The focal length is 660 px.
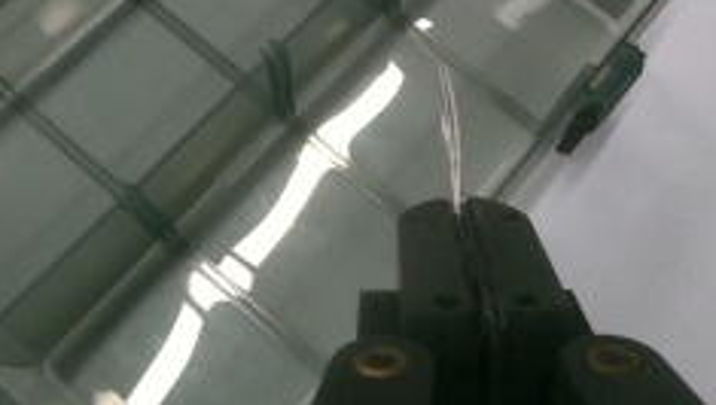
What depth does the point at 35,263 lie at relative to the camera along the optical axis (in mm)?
186

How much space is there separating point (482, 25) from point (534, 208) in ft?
0.202

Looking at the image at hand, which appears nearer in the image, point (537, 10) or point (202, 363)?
point (202, 363)

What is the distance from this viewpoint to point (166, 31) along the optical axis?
205 millimetres

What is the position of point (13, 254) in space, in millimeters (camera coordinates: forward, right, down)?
(187, -95, 14)

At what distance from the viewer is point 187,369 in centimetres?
18.1

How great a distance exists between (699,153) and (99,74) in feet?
0.617

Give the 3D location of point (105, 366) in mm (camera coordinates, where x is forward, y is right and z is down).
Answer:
(179, -67, 44)

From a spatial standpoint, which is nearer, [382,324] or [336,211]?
[382,324]

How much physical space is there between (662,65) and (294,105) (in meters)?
0.122

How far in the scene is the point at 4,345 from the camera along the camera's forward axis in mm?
154

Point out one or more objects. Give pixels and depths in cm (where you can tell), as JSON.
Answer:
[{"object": "thin clear strip", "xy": [455, 150]}, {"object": "open compartment box", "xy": [208, 153], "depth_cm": 17.4}]

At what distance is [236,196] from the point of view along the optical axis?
0.633ft

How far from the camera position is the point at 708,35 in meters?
0.219

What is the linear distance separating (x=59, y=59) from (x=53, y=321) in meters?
0.080

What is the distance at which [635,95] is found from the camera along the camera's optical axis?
211 mm

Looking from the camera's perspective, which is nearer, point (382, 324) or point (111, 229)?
point (382, 324)

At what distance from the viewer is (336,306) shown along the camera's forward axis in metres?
0.188
